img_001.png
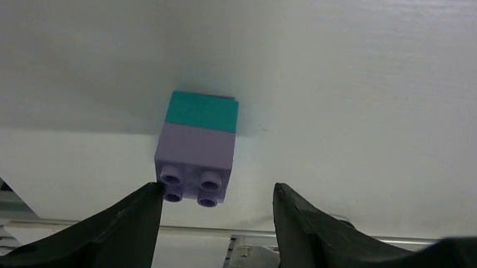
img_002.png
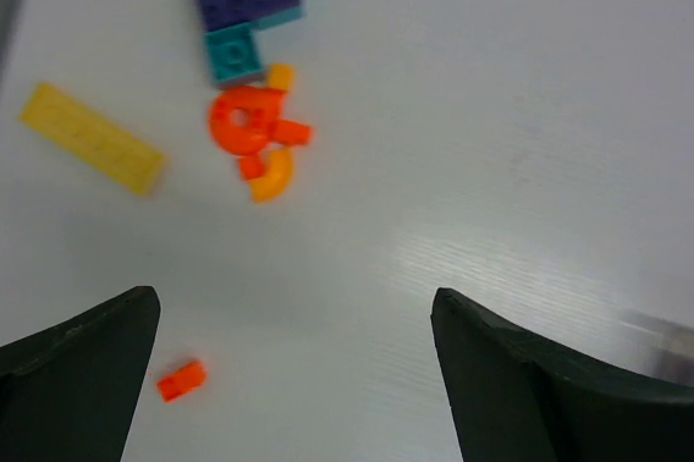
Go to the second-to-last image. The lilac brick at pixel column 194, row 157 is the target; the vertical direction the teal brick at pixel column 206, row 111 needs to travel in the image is down.
